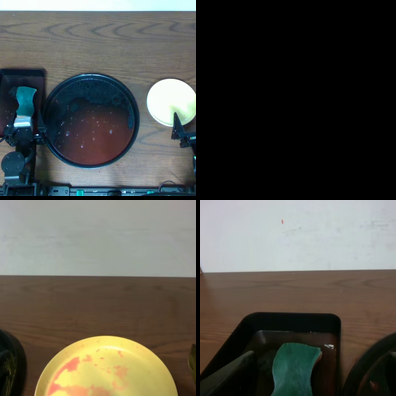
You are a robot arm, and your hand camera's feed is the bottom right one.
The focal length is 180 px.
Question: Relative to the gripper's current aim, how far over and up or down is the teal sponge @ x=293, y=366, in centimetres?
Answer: left 3.9 centimetres / down 12.3 centimetres

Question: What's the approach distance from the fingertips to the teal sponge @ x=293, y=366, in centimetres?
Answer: roughly 10.9 centimetres

